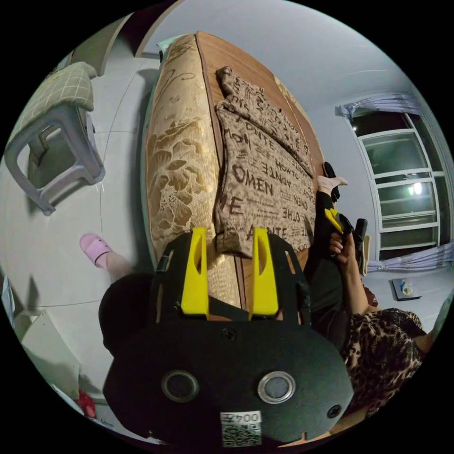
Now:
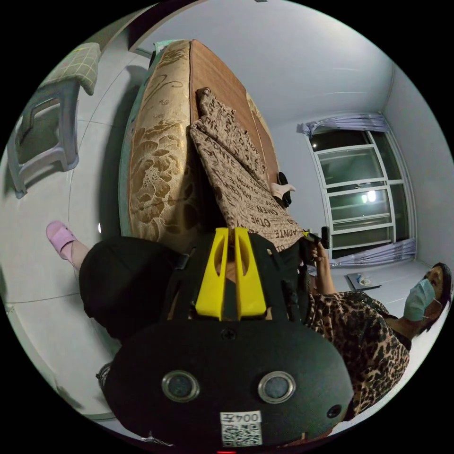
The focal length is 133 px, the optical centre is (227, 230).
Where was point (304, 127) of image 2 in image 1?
[343, 109]
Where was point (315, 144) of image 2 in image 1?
[355, 128]
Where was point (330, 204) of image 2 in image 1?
[379, 196]
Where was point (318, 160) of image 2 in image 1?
[362, 146]
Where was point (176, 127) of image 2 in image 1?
[193, 127]
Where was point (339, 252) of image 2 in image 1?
[386, 253]
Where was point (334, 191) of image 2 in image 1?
[382, 182]
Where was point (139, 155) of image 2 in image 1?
[153, 170]
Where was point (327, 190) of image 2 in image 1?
[376, 181]
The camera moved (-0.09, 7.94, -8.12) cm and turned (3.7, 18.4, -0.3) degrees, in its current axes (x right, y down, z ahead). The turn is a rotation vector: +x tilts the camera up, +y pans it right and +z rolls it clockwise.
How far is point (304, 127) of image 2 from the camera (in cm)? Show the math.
Same point in image 1: (343, 109)
Lens distortion: too large to triangulate
Estimated depth: about 194.6 cm
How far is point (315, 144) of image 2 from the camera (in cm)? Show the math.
Same point in image 1: (355, 128)
Lens distortion: too large to triangulate
Estimated depth: about 207.9 cm
